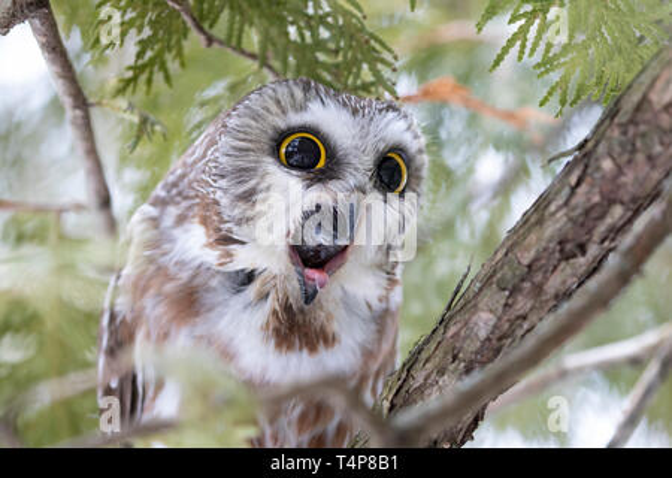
the owl located at (x=272, y=259) measured width	8.4 centimeters
the owl located at (x=272, y=259) depth estimate	28.4 centimeters
